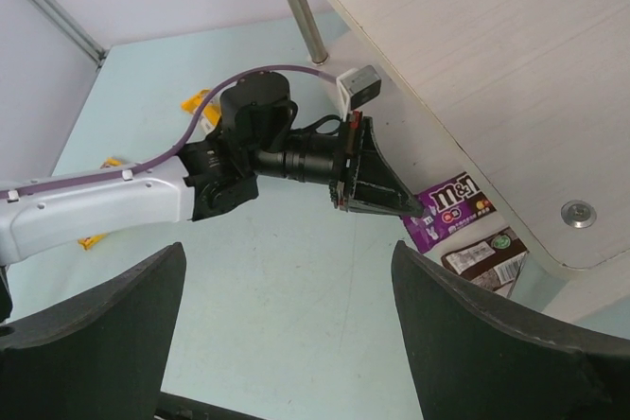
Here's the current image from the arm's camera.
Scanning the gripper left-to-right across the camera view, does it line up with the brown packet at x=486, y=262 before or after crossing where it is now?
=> after
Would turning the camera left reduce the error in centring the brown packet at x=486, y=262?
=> no
